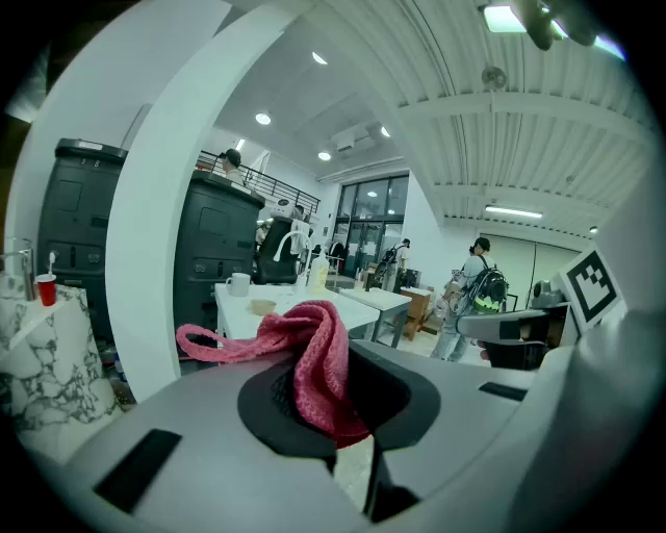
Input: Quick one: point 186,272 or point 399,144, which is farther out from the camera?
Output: Point 399,144.
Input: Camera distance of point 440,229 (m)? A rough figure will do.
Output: About 4.6 meters.
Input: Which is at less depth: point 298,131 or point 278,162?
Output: Point 298,131.
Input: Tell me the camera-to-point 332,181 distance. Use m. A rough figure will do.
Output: About 7.8 meters.
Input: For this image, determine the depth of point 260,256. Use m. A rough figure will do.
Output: About 1.3 meters.
